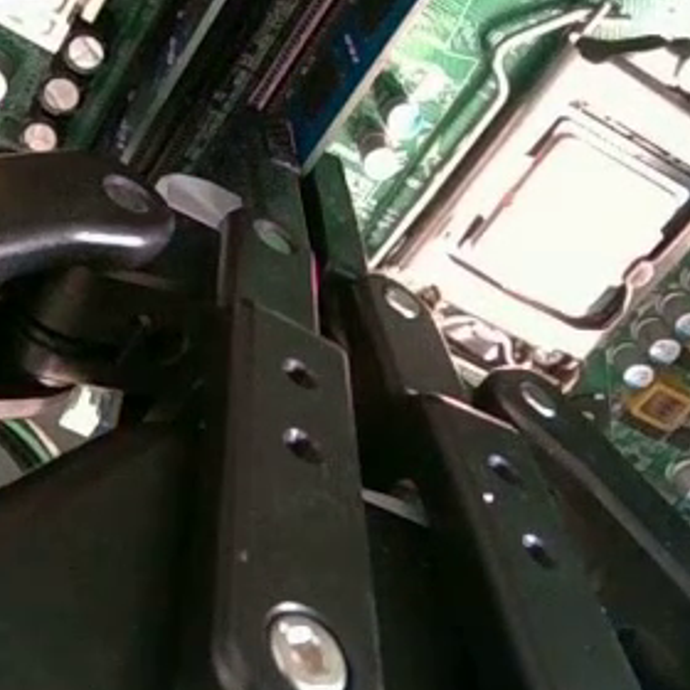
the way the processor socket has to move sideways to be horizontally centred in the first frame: left.
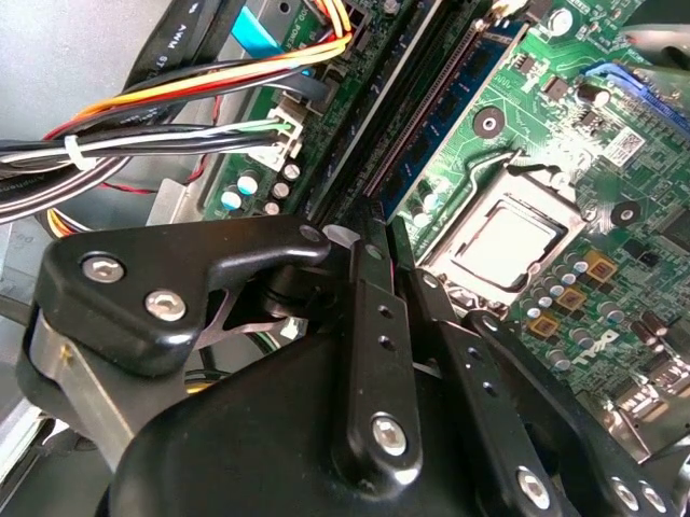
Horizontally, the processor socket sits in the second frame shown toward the right.
